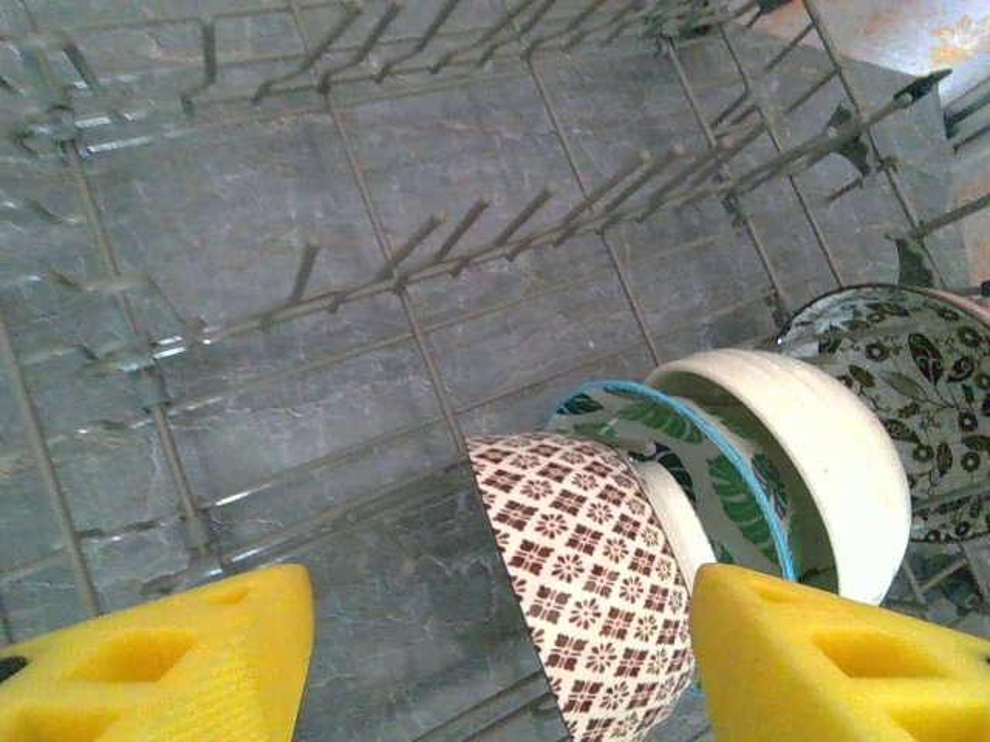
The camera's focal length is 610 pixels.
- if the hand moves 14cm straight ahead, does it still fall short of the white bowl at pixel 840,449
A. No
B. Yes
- A. No
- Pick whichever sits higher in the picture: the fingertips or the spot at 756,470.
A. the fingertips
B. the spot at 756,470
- B. the spot at 756,470
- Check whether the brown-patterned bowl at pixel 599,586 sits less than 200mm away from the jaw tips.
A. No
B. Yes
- B. Yes
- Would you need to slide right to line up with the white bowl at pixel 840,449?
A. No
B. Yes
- B. Yes
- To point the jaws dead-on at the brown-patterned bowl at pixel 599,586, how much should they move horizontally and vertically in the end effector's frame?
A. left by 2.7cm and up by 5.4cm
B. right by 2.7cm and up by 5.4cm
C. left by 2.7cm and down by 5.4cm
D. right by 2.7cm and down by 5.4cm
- D. right by 2.7cm and down by 5.4cm
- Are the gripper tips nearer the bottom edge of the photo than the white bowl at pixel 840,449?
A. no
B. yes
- B. yes
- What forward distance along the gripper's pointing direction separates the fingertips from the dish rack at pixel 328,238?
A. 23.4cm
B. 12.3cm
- A. 23.4cm
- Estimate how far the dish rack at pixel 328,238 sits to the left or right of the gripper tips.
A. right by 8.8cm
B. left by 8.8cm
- B. left by 8.8cm
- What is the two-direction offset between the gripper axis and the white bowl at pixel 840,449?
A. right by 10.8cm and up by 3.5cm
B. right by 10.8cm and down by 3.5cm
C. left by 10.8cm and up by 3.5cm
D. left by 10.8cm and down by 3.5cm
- B. right by 10.8cm and down by 3.5cm
